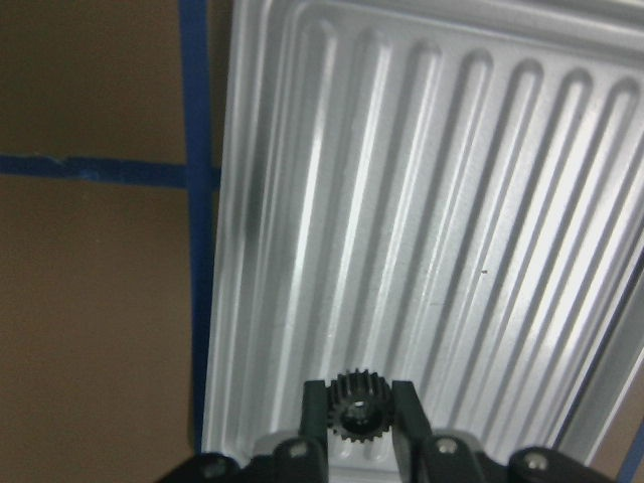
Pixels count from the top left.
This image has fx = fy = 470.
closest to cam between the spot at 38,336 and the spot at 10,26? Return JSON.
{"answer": "spot at 10,26"}
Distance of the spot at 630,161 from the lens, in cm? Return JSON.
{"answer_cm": 19.4}
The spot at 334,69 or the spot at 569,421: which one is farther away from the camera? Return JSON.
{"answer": "spot at 569,421"}
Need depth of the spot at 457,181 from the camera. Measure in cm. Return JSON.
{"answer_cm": 19.4}
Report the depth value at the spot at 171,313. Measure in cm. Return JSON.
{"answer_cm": 21.4}
